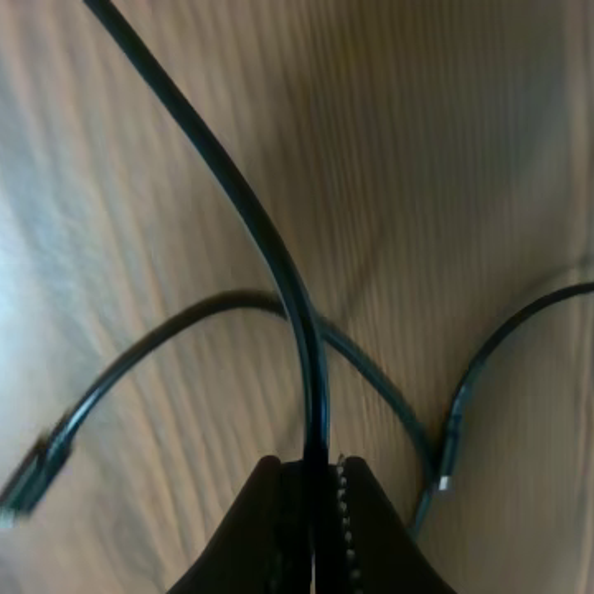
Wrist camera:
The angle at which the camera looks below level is 65 deg.
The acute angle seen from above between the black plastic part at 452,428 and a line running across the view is 85 deg.
